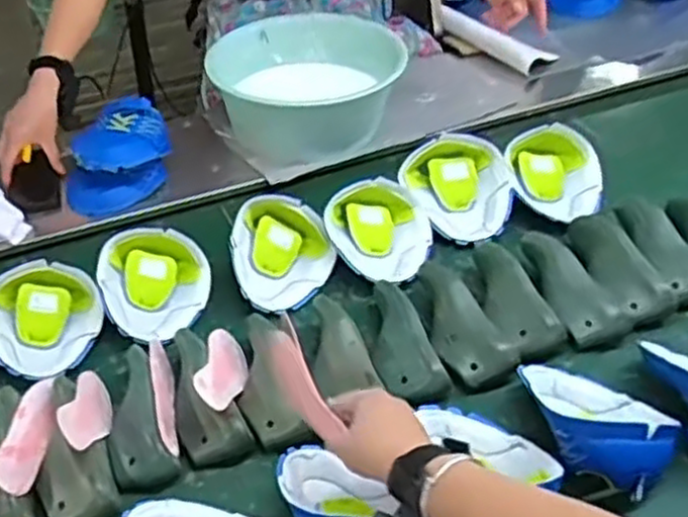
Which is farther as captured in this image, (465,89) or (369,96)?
(465,89)

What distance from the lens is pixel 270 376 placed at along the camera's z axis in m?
0.806

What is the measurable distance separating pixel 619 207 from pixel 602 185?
0.223 ft

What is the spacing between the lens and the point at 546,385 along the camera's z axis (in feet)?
2.802

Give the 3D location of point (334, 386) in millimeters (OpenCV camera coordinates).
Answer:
(-13, 142, 822)

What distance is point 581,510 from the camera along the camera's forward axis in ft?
1.415

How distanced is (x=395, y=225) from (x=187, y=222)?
11.68 inches

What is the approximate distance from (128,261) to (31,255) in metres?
0.176

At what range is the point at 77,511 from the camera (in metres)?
0.686

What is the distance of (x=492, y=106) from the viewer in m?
1.356

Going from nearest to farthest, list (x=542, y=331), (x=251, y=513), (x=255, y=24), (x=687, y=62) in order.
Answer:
(x=251, y=513) → (x=542, y=331) → (x=255, y=24) → (x=687, y=62)

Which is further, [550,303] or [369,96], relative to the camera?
[369,96]

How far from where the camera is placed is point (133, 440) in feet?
2.422

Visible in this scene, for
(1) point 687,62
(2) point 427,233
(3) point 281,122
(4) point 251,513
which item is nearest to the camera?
(4) point 251,513

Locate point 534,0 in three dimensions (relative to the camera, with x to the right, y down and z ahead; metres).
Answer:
(0.298, -0.413, 1.314)

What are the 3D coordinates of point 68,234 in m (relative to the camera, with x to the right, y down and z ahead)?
(-0.391, -0.035, 1.018)

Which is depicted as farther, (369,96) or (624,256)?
(369,96)

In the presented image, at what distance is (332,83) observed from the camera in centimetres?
126.3

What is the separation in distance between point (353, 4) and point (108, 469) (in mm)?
968

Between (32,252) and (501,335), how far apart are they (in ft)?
2.095

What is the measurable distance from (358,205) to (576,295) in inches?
11.89

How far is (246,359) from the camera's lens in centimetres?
88.0

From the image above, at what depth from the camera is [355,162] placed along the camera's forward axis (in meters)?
1.209
